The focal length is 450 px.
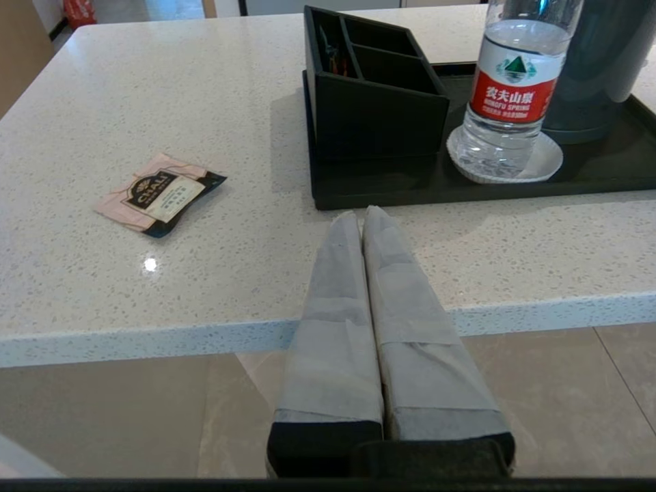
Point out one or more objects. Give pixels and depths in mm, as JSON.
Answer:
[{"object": "tray", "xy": [496, 195], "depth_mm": 387}]

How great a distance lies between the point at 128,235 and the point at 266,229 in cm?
11.6

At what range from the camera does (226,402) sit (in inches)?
45.85

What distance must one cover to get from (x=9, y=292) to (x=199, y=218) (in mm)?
153

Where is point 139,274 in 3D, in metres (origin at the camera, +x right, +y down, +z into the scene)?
(-0.145, 0.022, 0.341)

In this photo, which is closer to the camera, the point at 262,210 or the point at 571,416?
the point at 262,210

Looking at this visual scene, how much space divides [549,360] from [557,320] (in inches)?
40.00

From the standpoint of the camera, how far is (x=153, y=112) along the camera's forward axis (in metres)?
0.510

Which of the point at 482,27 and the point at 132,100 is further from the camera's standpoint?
the point at 482,27

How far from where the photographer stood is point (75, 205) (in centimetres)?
39.9

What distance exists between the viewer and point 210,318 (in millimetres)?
312

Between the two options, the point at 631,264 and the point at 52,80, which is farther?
the point at 52,80

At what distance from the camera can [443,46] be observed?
63.3cm

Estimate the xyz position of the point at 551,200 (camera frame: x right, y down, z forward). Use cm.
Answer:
(19.7, -4.0, 39.5)

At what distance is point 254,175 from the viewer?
42.4cm

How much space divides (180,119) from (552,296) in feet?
1.346

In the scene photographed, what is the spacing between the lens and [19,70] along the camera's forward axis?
2232 millimetres

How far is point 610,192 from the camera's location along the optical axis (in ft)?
1.309
